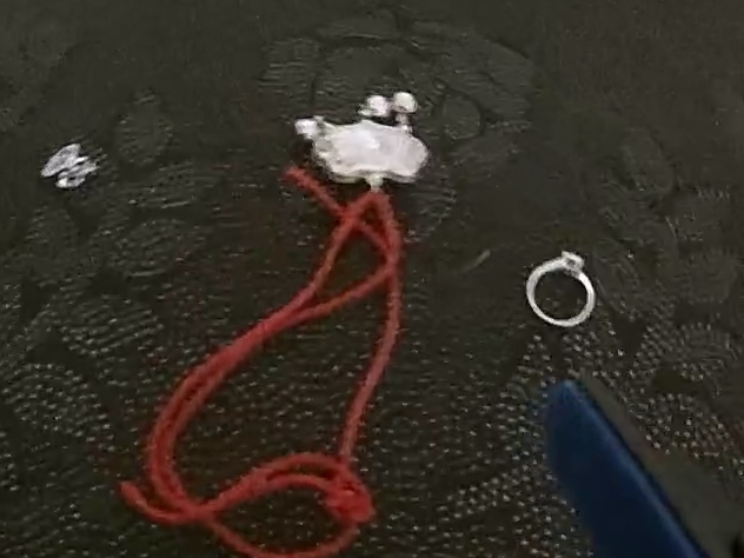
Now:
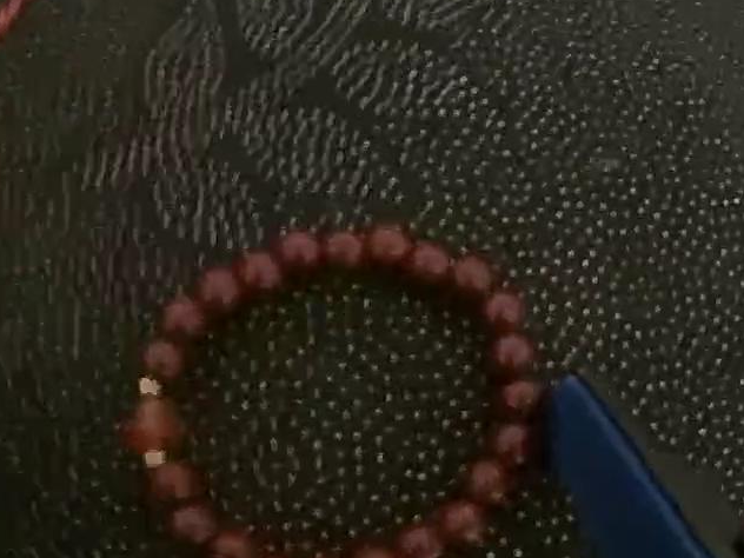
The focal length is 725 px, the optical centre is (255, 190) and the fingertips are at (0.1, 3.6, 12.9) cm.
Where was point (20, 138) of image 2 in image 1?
[399, 465]
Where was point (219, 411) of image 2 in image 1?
out of view
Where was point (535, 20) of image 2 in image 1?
out of view
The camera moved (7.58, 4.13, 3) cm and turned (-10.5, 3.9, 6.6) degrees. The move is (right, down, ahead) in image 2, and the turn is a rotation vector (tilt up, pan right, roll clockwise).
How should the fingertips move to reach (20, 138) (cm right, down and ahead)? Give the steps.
In image 1: (399, 465)
Lens distortion: significant, but it mostly cancels in the depth
With the camera's turn undone = (399, 465) rotated by (10.5, -3.9, -6.6) degrees = (364, 305)
Parallax in x = 364 - 20 = 344 px
Pixels from centre = 364 - 255 = 109 px
Depth = (focal length · move right - pixels from centre · move ahead) / parallax = (725 · 7.58 - 109 · 3) / 344 = (5495.5 - 327) / 344 = 5168.5 / 344 = 15.0 cm
Right of the camera ≈ -5.1 cm
Down from the camera ≈ -1.1 cm
From the fingertips = (right, down, depth) - fingertips = (-5.1, -1.1, 15.0) - (0.1, 3.6, 12.9) = (-5.2, -4.7, 2.1) cm
Between the fingers? no
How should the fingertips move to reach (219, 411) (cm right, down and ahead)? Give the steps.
In image 1: out of view, so can't triangulate
Depth ≈ 11.5 cm
Right of the camera = (x - centre x) · depth / focal length = (219 - 255) · 11.5 / 725 = -0.6 cm
Down from the camera = (y - centre y) · depth / focal length = (411 - 190) · 11.5 / 725 = 3.5 cm
From the fingertips = (right, down, depth) - fingertips = (-0.6, 3.5, 11.5) - (0.1, 3.6, 12.9) = (-0.7, -0.1, -1.4) cm
Between the fingers? yes
